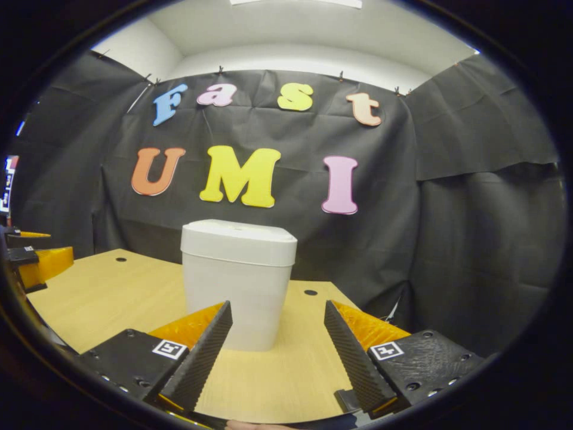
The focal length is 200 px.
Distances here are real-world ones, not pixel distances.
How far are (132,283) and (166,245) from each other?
0.358 m

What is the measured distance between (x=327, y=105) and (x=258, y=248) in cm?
99.8

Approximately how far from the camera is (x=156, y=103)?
0.813 meters

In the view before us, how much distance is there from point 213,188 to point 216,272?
2.137 ft

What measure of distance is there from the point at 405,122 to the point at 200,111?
1158mm

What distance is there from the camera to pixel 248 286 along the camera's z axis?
28.2cm

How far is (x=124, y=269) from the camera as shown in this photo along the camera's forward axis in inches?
20.59

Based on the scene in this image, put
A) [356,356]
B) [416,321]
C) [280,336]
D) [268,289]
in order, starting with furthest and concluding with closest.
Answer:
[416,321] > [280,336] > [268,289] > [356,356]

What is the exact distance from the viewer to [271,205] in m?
0.852

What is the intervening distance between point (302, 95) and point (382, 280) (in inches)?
46.99

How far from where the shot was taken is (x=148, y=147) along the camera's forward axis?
0.800 m

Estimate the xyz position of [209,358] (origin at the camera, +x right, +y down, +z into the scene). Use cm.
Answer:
(-4.5, 9.4, 7.2)

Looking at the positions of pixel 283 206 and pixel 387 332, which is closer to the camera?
pixel 387 332

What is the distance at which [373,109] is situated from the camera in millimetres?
845

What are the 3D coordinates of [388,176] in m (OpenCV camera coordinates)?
(0.506, -0.221, 0.835)

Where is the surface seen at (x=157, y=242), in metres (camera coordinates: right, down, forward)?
(-0.640, 0.151, 0.783)

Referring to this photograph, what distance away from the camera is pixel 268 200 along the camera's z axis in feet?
2.780

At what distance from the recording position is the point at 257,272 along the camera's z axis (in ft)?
0.926

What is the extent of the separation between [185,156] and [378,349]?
3.354 feet

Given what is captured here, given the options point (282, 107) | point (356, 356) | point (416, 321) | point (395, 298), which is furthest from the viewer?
point (282, 107)

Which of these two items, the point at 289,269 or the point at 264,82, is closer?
the point at 289,269

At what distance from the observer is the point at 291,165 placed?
858mm

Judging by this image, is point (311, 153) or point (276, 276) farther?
point (311, 153)
